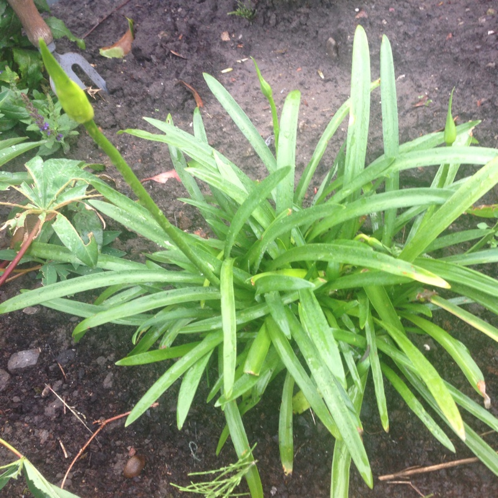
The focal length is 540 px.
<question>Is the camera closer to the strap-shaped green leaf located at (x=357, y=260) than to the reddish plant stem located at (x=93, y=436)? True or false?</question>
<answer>True</answer>
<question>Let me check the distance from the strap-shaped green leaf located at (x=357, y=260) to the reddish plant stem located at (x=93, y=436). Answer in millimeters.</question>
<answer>~480 mm</answer>
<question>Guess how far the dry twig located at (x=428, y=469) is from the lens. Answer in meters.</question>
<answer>~0.762 m</answer>
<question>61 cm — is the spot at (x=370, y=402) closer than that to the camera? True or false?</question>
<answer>False</answer>
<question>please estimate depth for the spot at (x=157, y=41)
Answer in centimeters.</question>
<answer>~120.3 cm</answer>
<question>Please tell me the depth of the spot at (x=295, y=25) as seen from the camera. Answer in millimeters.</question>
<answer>~1185 mm</answer>
